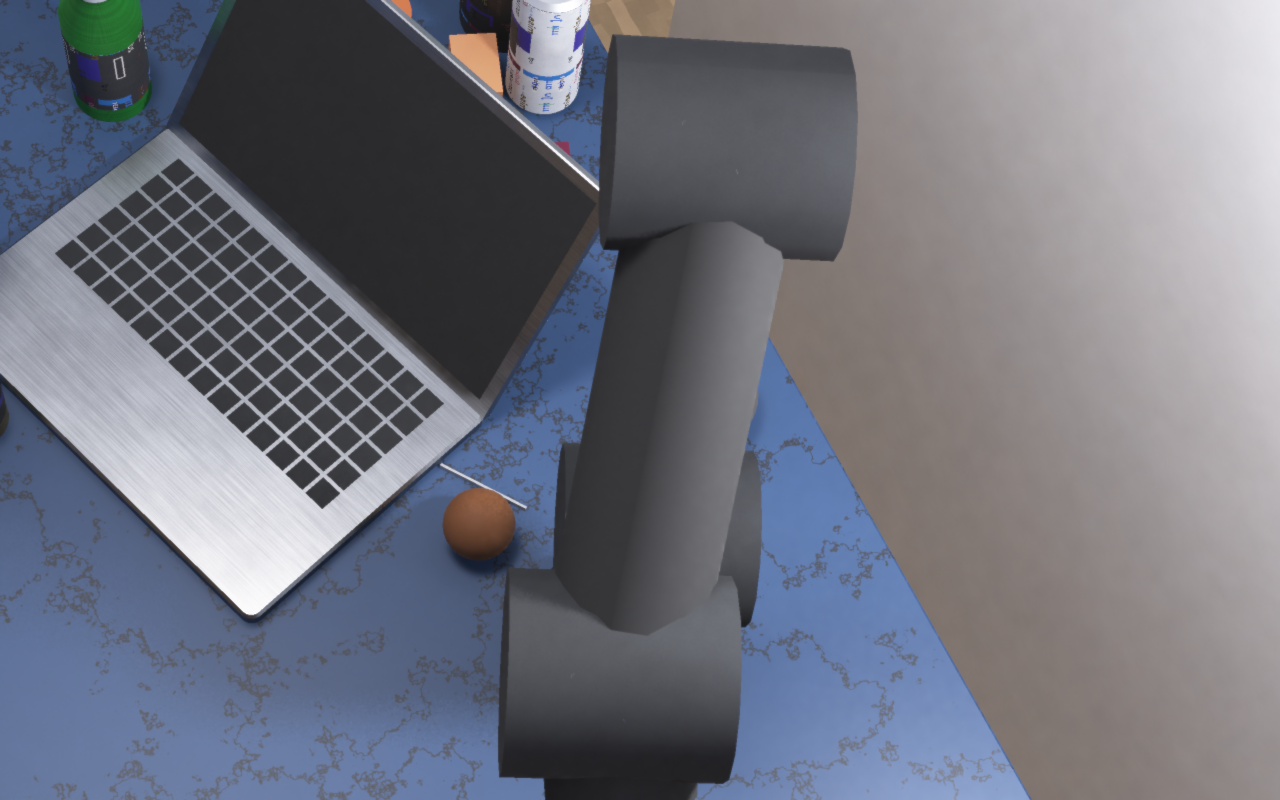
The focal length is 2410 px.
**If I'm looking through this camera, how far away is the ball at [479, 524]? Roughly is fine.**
1.5 m

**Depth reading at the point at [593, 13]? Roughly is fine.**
2.9 m

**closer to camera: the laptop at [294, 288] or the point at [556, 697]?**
the point at [556, 697]

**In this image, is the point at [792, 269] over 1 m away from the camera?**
yes

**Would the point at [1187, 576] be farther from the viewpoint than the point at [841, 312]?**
no

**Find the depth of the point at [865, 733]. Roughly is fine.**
1.6 m

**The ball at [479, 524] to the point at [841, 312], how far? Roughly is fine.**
0.8 m

